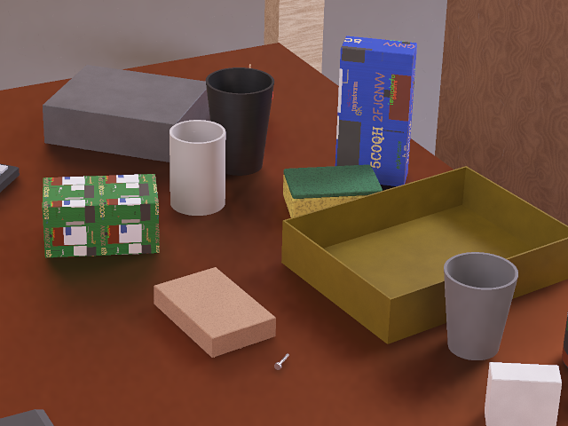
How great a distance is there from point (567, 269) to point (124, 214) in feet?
1.598

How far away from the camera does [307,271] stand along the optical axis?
5.224ft

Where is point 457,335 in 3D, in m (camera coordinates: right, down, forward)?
(0.172, 0.122, 1.466)

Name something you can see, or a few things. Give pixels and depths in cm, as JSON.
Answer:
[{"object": "mug", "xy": [197, 167], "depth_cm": 169.7}, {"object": "box", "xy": [522, 395], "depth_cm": 135.3}]

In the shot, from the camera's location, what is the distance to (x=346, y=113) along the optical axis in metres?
1.773

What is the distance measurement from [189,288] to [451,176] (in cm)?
37.3

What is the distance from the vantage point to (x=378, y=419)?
1382mm

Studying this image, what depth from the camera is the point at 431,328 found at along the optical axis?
1.523 m

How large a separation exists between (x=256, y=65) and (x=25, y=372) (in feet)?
2.687

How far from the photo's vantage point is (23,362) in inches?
57.08

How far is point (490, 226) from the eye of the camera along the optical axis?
1.715 meters

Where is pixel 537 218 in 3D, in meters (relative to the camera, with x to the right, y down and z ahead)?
(0.283, 0.006, 1.653)

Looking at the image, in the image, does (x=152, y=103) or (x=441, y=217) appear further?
(x=152, y=103)

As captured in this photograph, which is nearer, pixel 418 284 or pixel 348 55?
pixel 418 284

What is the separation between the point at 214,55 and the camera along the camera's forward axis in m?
2.164

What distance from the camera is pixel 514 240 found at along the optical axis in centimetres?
168.8

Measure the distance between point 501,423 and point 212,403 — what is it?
10.68 inches

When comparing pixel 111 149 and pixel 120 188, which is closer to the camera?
pixel 120 188
